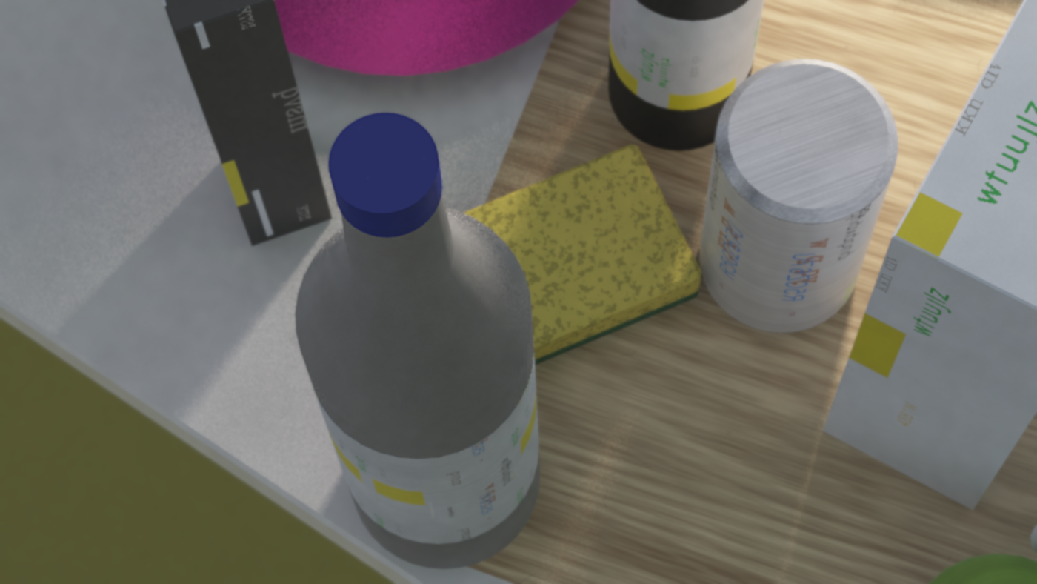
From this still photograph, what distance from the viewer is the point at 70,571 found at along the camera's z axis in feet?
5.846

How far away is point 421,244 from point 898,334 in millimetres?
210

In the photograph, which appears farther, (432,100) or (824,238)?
(432,100)

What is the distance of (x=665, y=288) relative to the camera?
86.0cm

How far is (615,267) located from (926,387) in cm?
15.2

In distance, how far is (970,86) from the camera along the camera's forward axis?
36.05 inches

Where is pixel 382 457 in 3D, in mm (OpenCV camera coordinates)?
(-45, 55, 710)

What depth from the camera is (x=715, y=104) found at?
0.873m

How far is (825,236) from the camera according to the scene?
2.555 feet

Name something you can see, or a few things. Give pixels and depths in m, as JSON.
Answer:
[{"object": "can", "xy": [795, 193], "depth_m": 0.767}, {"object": "bottle", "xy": [421, 354], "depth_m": 0.648}]

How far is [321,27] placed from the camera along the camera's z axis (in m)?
0.918

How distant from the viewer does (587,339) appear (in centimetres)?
87.3

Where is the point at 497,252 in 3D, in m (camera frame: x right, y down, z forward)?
(-0.007, -0.012, 0.674)

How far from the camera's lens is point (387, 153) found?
1.899 ft

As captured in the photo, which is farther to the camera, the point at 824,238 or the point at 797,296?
the point at 797,296

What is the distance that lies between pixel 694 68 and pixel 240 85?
182 mm

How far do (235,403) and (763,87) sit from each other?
254 millimetres

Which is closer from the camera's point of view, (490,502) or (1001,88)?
(1001,88)
